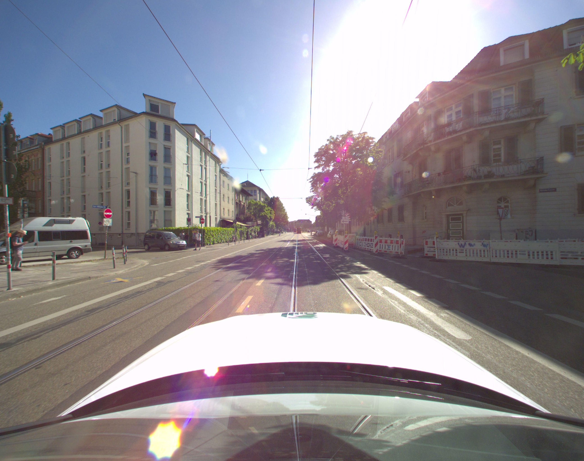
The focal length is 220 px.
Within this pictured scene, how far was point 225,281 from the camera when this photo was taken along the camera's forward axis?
6669 mm

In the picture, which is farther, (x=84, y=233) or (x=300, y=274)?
(x=84, y=233)

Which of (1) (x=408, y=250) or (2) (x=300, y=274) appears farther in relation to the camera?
(1) (x=408, y=250)

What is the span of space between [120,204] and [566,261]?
38.6 m

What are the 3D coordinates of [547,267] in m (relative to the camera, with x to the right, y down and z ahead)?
(10.15, 1.54, 8.84)

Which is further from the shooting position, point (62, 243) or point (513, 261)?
point (62, 243)

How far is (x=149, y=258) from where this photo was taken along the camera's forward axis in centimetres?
1440

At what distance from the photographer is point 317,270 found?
8.27 metres

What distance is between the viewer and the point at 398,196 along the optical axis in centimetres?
2242

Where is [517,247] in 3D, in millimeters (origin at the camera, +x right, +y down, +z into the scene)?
(9897, 809, 9751)

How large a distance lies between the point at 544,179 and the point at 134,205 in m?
36.8

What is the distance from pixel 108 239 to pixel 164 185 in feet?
35.5

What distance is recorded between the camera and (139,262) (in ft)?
38.8

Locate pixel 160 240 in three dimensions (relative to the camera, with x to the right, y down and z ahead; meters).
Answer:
(-12.08, 0.98, 19.49)

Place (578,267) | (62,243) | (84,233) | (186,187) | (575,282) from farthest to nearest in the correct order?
(186,187) > (84,233) > (62,243) > (578,267) > (575,282)

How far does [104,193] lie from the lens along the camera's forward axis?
28.9 meters

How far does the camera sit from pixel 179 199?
93.8 feet

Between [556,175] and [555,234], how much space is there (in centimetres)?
338

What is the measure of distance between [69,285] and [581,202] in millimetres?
23629

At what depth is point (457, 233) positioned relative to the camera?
1573cm

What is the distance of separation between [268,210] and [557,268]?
57966 mm

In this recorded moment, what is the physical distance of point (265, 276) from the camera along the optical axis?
7179 millimetres

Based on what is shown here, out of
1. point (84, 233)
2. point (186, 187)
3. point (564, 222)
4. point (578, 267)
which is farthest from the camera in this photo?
point (186, 187)
